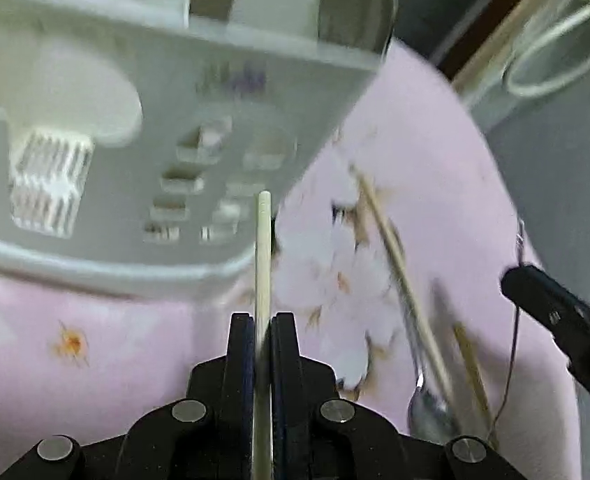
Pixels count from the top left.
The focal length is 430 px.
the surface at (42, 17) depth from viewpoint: 78 mm
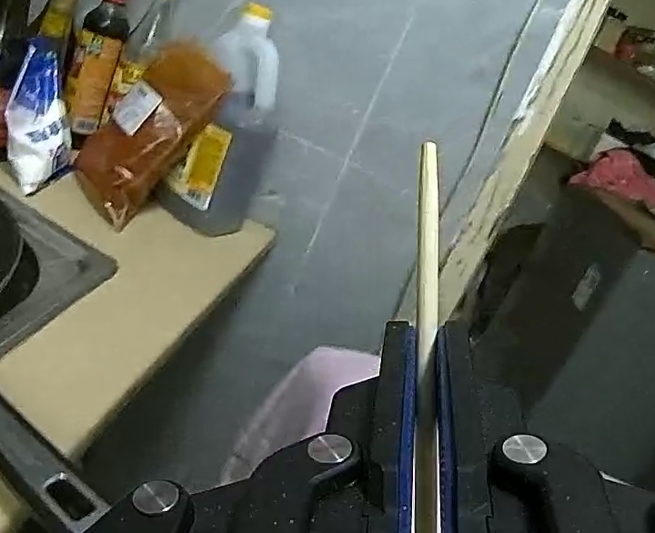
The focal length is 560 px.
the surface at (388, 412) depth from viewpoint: 93 mm
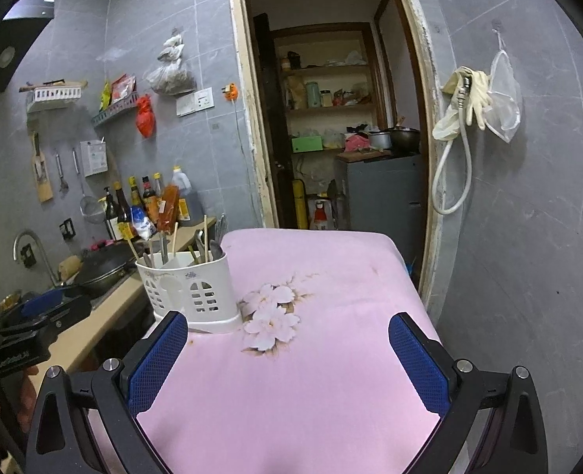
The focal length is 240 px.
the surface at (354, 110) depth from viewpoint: 1932 mm
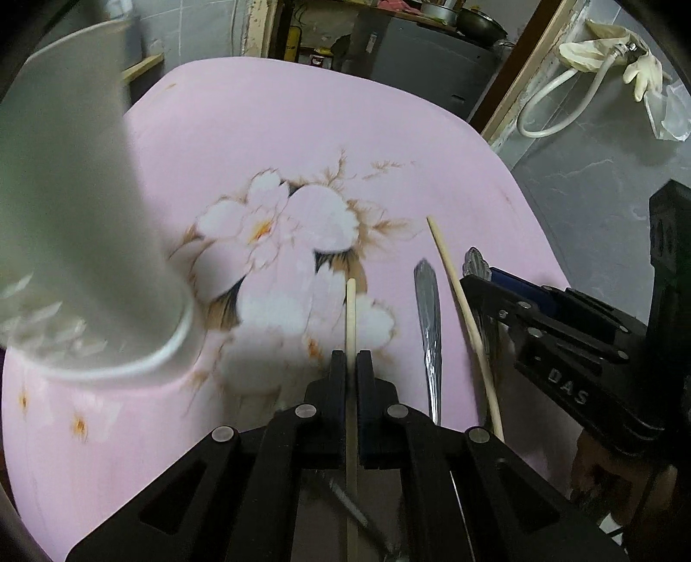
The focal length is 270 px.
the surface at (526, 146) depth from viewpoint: 614 mm
